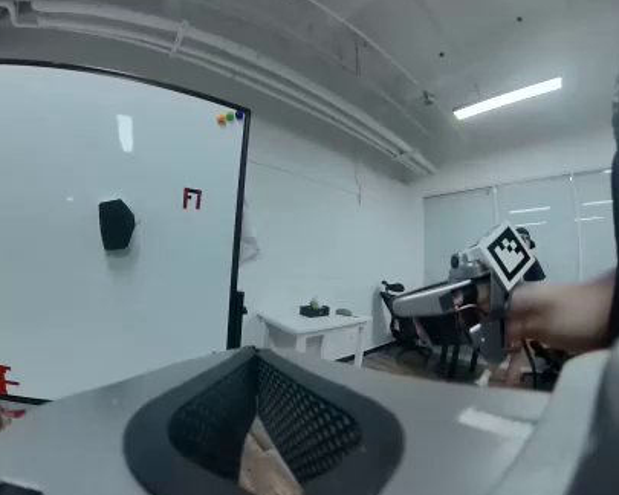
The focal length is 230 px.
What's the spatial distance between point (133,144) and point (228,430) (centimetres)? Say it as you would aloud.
sixty-three centimetres
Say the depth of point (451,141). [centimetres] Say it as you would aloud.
three hundred forty-six centimetres
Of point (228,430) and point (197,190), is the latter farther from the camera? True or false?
true
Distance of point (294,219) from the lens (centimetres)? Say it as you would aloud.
two hundred forty-eight centimetres
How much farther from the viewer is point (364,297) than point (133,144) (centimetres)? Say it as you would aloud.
two hundred seventy-seven centimetres
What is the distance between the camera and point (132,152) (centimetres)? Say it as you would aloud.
forty-three centimetres
